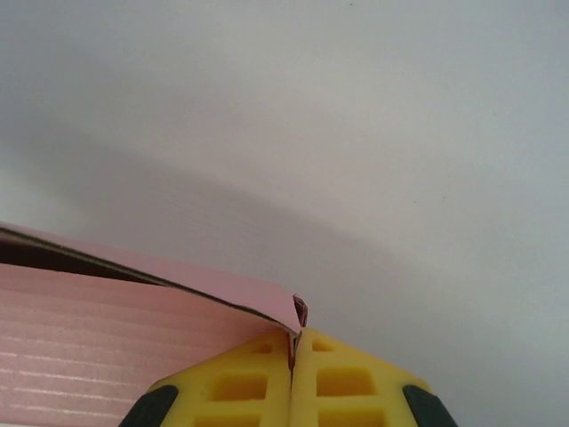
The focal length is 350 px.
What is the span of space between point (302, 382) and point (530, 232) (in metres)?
0.263

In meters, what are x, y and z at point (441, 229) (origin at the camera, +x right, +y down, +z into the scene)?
(0.110, 0.012, 0.245)

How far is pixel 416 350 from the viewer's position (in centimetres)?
20.7

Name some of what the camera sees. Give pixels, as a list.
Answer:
- paper box (108, 338)

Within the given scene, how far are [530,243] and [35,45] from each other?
0.393 metres

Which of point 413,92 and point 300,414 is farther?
point 413,92

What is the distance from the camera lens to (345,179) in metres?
0.250

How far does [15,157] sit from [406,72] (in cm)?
30.4

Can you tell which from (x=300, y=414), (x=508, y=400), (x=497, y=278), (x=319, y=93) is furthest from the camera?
(x=319, y=93)

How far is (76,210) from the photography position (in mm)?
210

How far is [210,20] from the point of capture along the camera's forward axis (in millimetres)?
293

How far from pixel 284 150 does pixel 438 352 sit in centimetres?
16.5

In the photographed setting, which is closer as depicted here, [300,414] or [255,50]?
[300,414]

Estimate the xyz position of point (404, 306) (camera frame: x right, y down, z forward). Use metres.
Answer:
(0.074, 0.059, 0.218)

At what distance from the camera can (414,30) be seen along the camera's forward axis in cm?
32.8

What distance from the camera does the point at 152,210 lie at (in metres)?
0.218

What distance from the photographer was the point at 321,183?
0.245 m

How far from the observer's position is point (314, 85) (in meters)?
0.281
